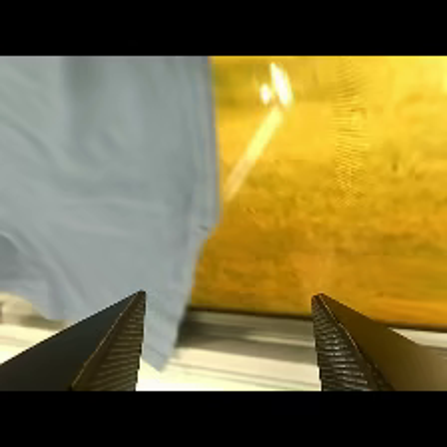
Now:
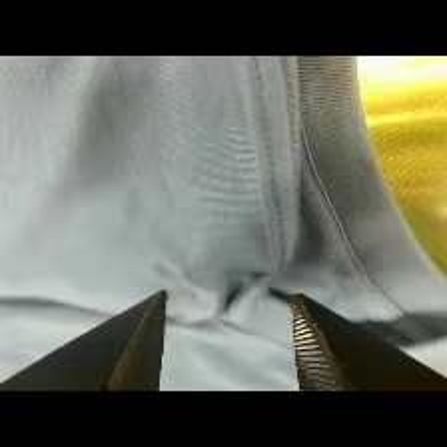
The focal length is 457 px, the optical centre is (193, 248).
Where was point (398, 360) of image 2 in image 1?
on the gripper
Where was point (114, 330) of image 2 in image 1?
on the gripper
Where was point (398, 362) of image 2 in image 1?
on the gripper
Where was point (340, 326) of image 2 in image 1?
on the gripper
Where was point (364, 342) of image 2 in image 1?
on the gripper
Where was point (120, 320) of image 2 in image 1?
on the gripper
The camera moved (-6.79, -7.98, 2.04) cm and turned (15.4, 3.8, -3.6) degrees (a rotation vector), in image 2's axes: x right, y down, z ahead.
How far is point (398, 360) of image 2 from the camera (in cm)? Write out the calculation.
Same point in image 1: it moves with the camera, so can't triangulate
Depth ~ 11.6 cm
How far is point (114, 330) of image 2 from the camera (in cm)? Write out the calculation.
Same point in image 1: it moves with the camera, so can't triangulate
Depth ~ 13.8 cm
